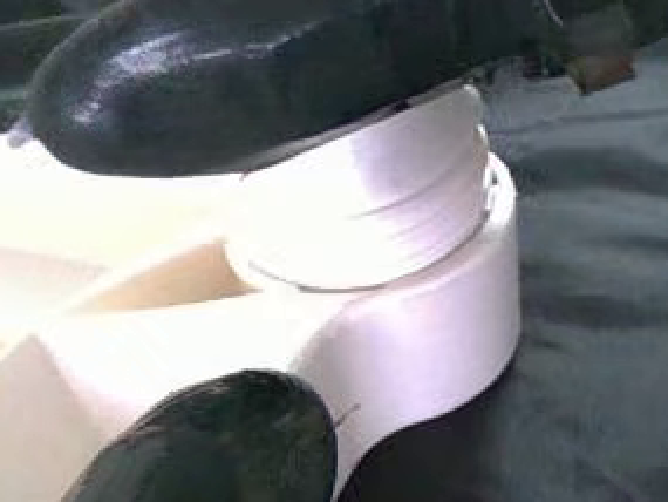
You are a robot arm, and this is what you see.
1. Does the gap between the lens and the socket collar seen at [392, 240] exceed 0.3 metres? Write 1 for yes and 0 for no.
0
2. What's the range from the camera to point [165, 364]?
0.168 metres
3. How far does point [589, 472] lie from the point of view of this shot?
0.176 metres
